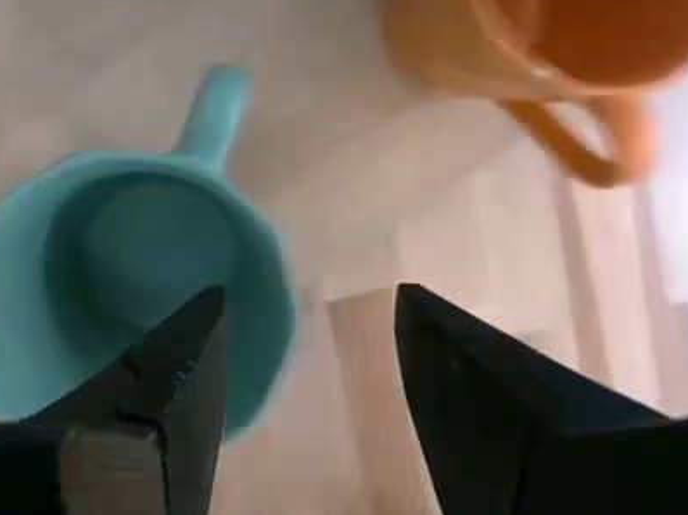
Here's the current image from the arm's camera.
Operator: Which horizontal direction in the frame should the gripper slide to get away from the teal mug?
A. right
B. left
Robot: A. right
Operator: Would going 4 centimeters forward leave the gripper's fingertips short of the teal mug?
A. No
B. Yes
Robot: B. Yes
